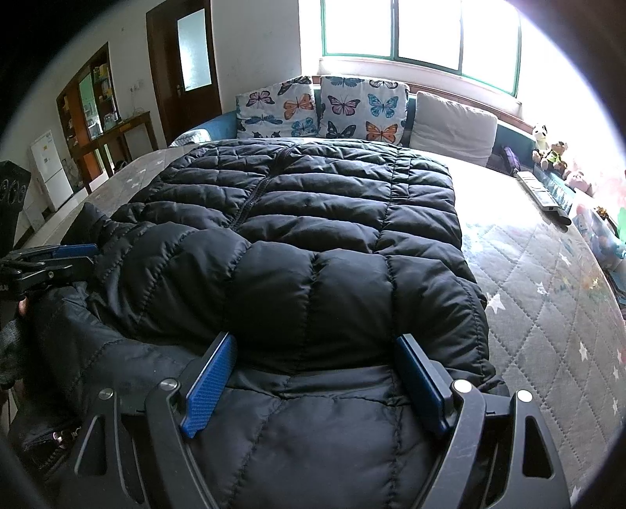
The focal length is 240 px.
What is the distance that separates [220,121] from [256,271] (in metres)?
1.849

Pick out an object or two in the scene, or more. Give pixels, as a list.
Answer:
- bright green-framed window [423,35]
- dark wooden door [183,66]

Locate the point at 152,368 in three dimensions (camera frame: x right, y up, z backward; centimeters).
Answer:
(-8.8, -5.4, -10.1)

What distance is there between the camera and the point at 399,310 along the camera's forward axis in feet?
0.409

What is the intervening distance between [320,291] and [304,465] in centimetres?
8.6

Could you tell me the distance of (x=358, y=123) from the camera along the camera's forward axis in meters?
1.429

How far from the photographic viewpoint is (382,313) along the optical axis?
12.4 centimetres

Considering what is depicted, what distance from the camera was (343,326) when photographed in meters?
0.121

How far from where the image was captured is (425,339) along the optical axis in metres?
0.119

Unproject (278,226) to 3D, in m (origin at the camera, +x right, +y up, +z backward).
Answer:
(-0.031, 0.037, -0.206)

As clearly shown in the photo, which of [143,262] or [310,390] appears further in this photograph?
[143,262]

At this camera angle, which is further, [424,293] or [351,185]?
[351,185]

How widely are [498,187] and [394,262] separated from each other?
0.416m

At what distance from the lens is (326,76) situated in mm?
1334

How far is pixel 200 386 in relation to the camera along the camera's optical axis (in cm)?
7.3

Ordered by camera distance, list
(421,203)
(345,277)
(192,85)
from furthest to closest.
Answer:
(192,85) > (421,203) > (345,277)

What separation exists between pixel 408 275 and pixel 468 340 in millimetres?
53

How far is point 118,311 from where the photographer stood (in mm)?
124
